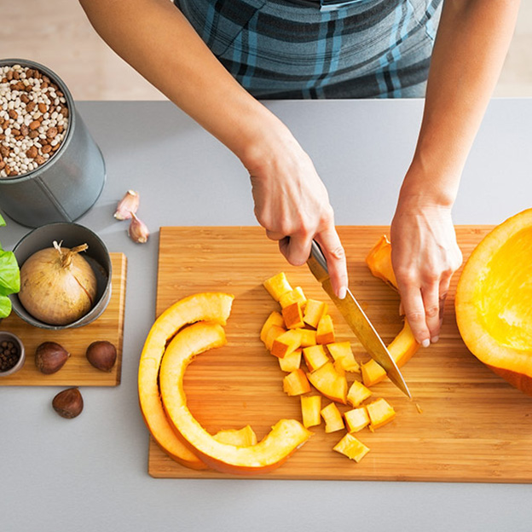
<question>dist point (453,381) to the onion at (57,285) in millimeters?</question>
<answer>486 millimeters</answer>
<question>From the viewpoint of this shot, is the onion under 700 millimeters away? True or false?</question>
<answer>false</answer>
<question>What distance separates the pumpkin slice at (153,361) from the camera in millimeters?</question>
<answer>1142 millimeters</answer>
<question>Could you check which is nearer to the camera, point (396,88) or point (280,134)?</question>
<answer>point (280,134)</answer>
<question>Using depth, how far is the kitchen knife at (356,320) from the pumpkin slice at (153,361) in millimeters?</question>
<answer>248 millimeters</answer>
